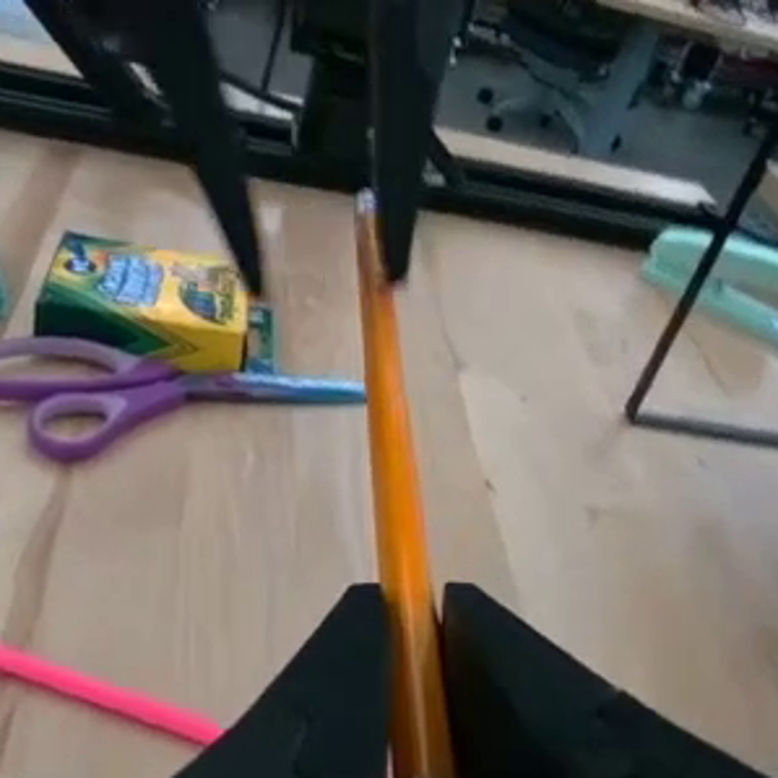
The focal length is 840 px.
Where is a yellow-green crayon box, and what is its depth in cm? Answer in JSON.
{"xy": [152, 300], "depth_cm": 40.1}
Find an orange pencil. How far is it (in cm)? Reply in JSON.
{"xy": [422, 763], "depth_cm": 8.8}
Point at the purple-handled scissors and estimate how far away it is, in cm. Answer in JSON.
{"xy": [147, 389], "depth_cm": 38.1}
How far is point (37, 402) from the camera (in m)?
0.370
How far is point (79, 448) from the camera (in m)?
0.347
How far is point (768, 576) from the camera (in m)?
0.392
